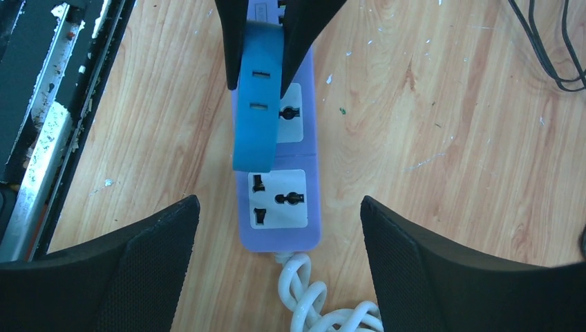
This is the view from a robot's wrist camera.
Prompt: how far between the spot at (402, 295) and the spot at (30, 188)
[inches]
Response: 8

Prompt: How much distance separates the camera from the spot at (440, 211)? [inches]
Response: 10

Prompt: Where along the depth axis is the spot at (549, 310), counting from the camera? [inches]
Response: 2

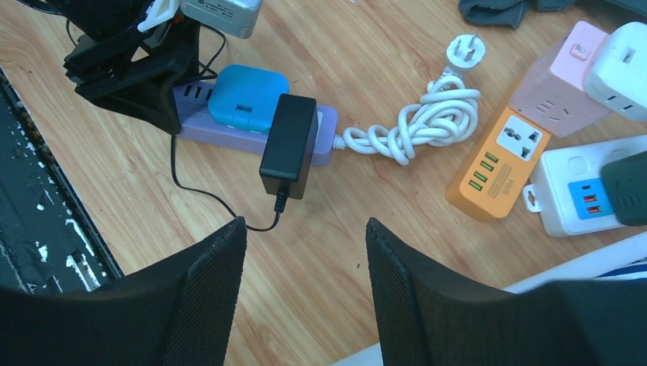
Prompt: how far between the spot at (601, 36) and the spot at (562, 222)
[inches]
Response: 6

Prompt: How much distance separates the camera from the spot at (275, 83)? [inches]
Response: 12

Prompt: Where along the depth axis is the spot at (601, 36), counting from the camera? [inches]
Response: 10

